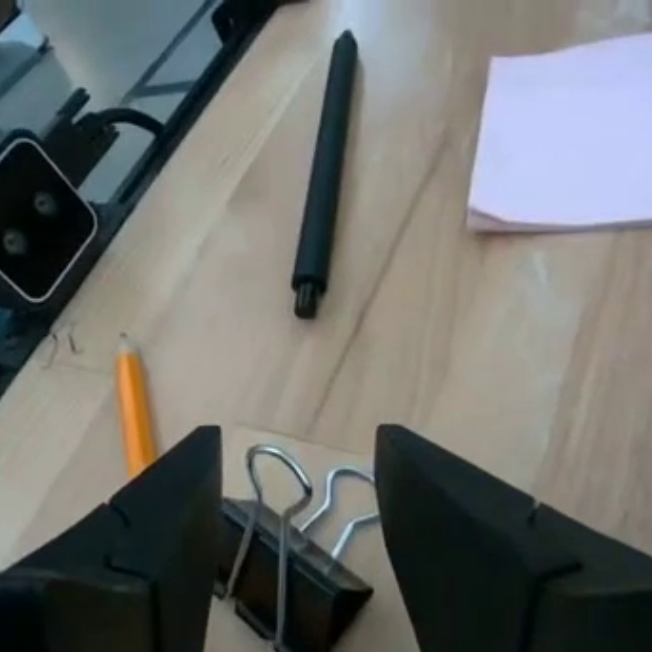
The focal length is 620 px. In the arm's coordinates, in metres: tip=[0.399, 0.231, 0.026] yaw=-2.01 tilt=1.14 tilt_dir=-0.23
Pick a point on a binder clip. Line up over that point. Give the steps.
Binder clip: at (291, 573)
Going straight down, the gripper lands at: (348, 524)
Error right in the image ≈ -0.011 m
Error up in the image ≈ -0.013 m
Image right, in the arm's axes = (cos(yaw), sin(yaw)) = (cos(-2.01), sin(-2.01)) = (-0.425, -0.905)
Image up, in the arm's axes = (-sin(yaw), cos(yaw)) = (0.905, -0.425)
Move = error right × image right + error up × image up = -0.011 × (-0.425, -0.905) + (-0.013) × (0.905, -0.425) = (-0.007, 0.015) m
New position = tip + move = (0.399, 0.231) + (-0.007, 0.015) = (0.392, 0.246) m
Distance to move = √((-0.007)² + 0.015²) = 0.017 m
Already lined up (within 0.02 m)? 0.017 < 0.02, so yes
